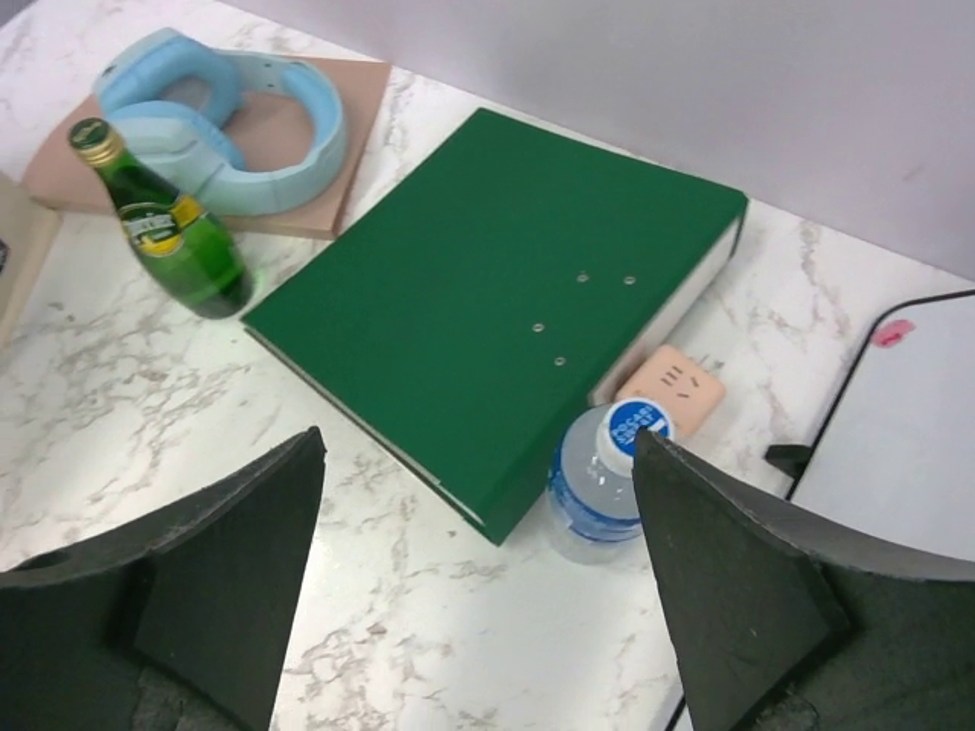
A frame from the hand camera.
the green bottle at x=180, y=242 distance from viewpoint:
42.6 cm
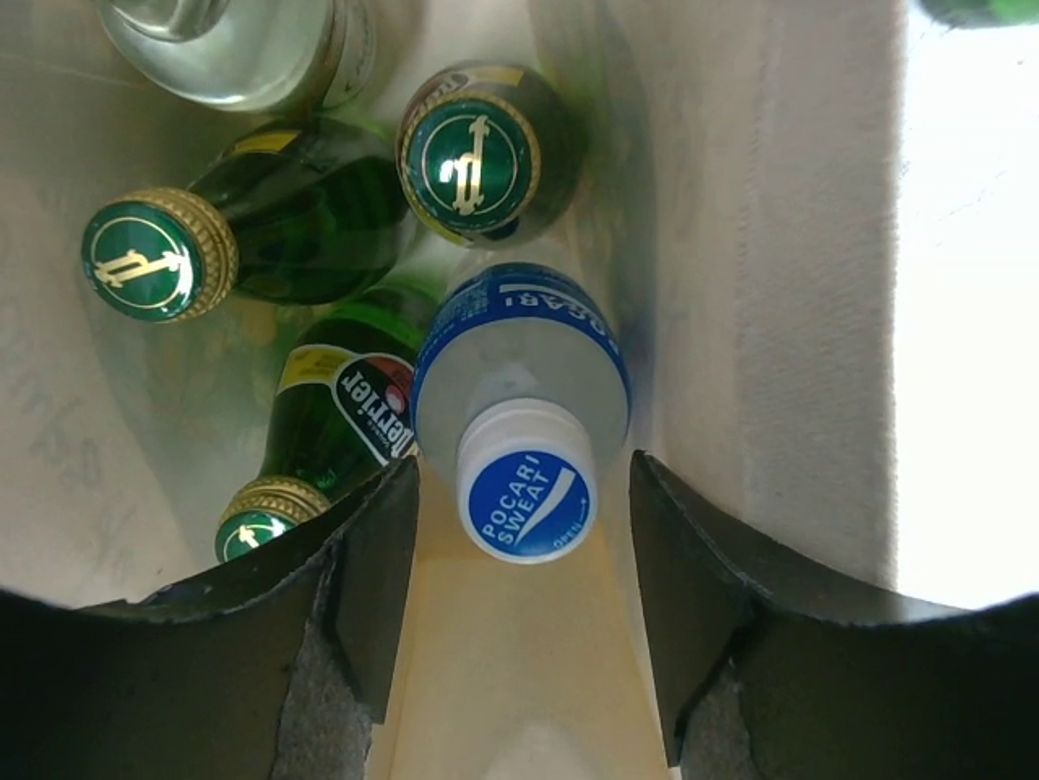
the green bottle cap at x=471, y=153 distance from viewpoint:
12.3 cm
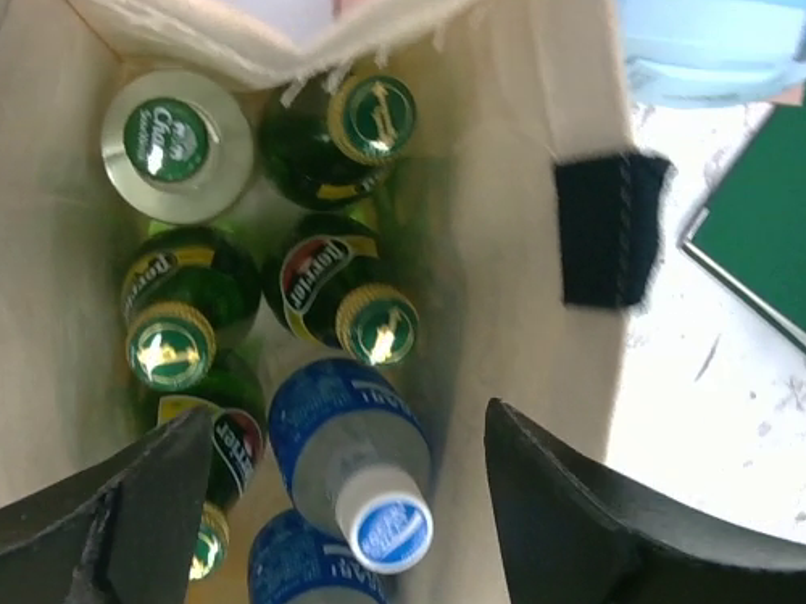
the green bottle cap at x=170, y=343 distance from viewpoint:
20.1 cm
